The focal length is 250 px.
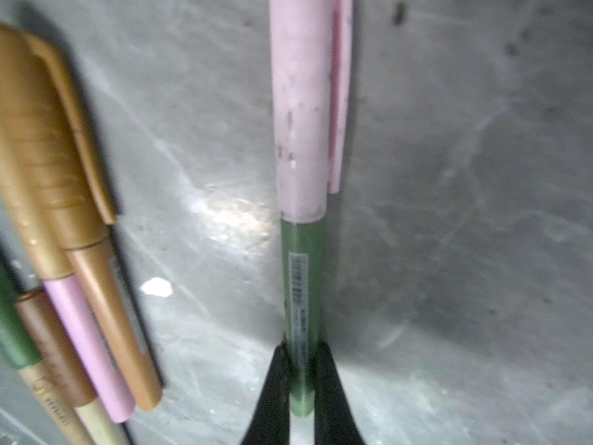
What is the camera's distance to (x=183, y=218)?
8.3cm

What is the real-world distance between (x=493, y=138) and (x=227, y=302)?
9.4 centimetres

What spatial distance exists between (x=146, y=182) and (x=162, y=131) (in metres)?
0.02

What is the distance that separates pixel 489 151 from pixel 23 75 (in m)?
0.12

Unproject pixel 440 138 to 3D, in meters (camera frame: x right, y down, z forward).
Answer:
(0.036, -0.020, 0.062)

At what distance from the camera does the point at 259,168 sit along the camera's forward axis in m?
0.07

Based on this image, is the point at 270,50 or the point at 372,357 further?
the point at 372,357

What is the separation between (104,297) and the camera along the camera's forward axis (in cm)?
8.8

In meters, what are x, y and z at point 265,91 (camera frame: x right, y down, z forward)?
(-0.008, -0.032, 0.064)

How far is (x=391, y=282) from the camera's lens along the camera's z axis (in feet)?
0.26

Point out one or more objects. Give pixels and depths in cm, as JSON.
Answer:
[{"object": "pen", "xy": [302, 293], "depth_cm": 7.4}, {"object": "pink cap", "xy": [301, 115], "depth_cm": 5.4}]

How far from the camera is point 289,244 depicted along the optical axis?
2.68 inches

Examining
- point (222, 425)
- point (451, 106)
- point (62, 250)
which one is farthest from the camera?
point (222, 425)

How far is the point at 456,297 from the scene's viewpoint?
0.08 m

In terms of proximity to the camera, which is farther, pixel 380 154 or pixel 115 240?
pixel 115 240

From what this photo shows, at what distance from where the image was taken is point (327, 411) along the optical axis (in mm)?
65

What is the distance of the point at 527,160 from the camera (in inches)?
2.40

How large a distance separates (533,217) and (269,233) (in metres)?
0.07
